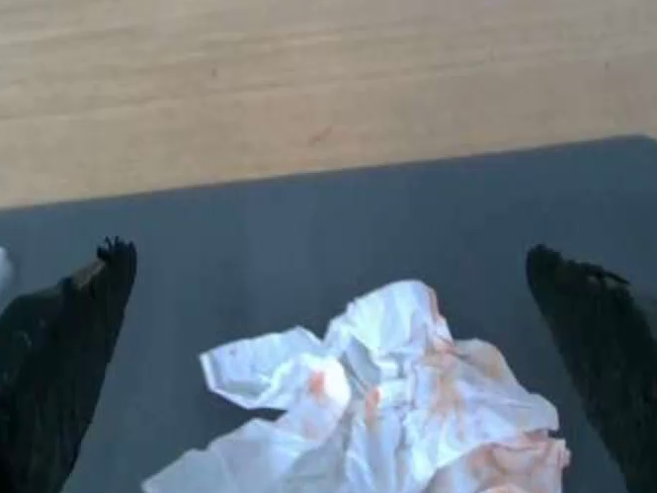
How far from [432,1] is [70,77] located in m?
0.197

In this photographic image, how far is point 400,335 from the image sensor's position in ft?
0.506

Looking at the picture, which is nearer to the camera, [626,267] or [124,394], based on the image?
[124,394]

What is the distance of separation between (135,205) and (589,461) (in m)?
0.180

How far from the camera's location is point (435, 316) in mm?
159

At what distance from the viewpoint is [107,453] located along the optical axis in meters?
0.146

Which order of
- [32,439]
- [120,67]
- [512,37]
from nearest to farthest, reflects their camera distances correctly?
1. [32,439]
2. [120,67]
3. [512,37]

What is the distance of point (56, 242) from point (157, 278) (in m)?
0.043

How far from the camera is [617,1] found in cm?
29.3

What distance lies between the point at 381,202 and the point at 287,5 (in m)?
0.116

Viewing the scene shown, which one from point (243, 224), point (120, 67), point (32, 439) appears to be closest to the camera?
point (32, 439)

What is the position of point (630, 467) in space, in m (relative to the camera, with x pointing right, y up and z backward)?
(0.056, -0.031, -0.092)

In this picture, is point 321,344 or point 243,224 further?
point 243,224

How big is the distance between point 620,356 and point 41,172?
214 millimetres

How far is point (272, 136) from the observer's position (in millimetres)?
222

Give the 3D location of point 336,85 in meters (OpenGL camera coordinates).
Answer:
(0.004, 0.060, -0.242)

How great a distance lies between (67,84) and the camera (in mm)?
228

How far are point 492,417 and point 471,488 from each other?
1.7cm

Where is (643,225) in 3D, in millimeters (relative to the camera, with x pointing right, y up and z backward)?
(134, 6, -214)

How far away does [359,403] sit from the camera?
0.474 ft

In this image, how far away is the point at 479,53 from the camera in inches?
10.31

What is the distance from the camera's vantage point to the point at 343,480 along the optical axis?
0.442 feet

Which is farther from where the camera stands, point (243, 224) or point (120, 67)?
point (120, 67)
